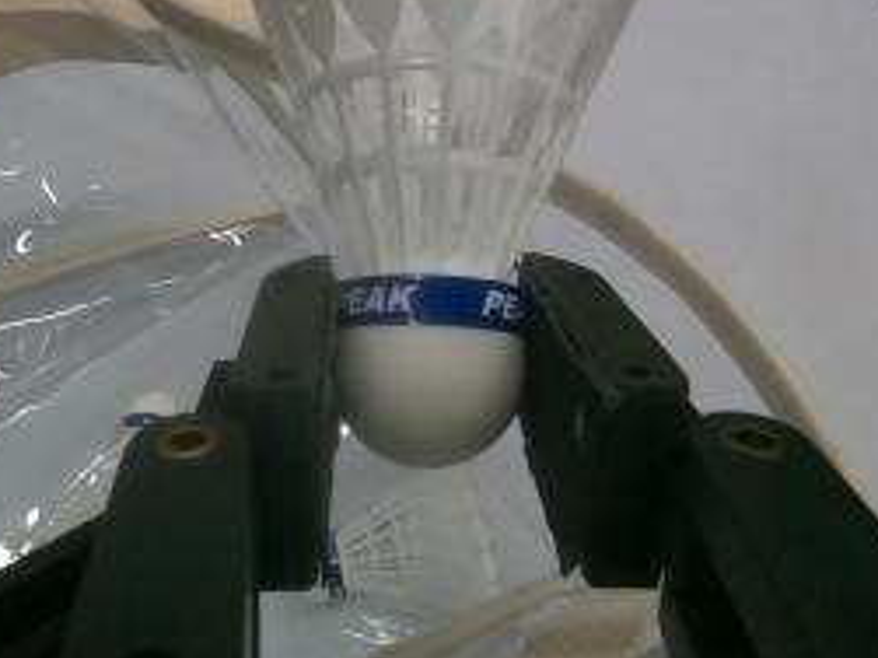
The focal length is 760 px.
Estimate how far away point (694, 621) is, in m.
0.07
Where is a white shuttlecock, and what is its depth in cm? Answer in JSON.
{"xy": [411, 551], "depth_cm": 28.7}
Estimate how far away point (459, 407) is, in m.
0.09
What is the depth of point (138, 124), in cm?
38.5
